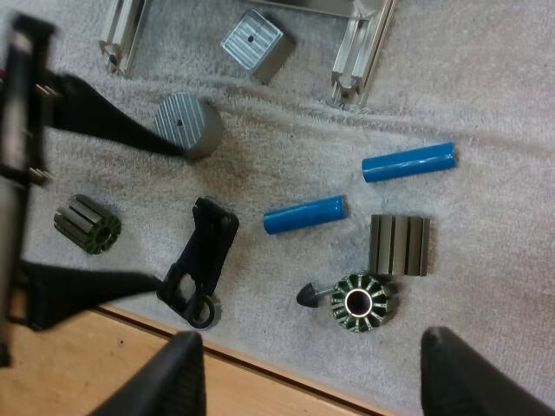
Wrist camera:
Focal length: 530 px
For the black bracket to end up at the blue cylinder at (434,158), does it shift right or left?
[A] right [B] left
[A]
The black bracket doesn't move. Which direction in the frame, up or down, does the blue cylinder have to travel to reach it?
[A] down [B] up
[A]
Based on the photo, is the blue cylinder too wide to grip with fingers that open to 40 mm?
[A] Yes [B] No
[B]
